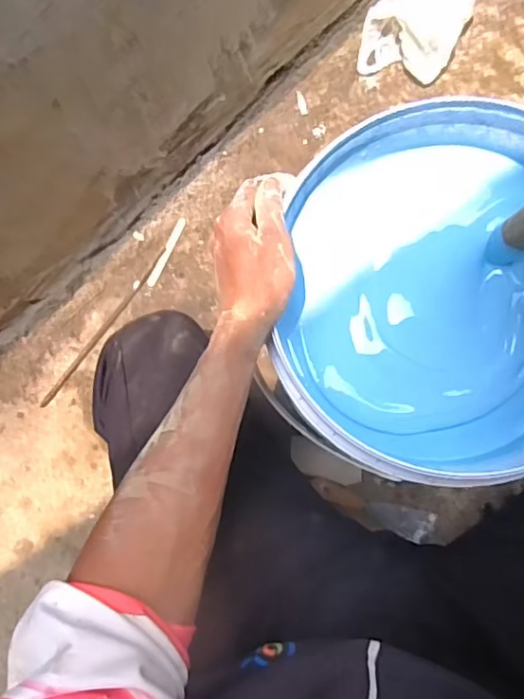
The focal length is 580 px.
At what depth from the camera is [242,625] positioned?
1.559ft

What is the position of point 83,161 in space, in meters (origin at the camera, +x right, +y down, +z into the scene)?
(-0.212, -0.221, 0.689)

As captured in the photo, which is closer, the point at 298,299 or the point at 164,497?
the point at 164,497

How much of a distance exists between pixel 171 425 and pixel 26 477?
523 millimetres

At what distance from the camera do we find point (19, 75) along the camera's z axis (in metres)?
0.531

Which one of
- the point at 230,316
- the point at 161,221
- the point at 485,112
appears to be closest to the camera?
the point at 230,316

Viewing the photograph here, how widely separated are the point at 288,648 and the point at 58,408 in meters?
0.524

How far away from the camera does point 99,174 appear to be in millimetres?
731

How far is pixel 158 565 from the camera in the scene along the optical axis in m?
0.342

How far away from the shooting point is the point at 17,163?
614 mm

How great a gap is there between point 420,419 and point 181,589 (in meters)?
0.294

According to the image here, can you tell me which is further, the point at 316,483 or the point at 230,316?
the point at 316,483

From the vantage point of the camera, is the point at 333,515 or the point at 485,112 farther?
the point at 333,515

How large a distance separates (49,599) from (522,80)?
0.921 metres

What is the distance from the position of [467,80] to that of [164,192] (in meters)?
0.474

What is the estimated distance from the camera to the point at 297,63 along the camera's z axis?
87.1 centimetres

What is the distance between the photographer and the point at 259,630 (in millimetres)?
474

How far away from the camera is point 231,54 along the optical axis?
0.752 m

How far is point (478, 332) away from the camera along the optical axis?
0.539 metres

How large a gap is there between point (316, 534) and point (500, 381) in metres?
0.224

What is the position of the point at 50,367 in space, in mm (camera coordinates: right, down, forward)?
(-313, 29, 841)

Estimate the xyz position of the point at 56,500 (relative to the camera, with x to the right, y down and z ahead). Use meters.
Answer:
(-0.295, 0.218, 0.805)

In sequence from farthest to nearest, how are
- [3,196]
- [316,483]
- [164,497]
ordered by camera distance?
[316,483] → [3,196] → [164,497]
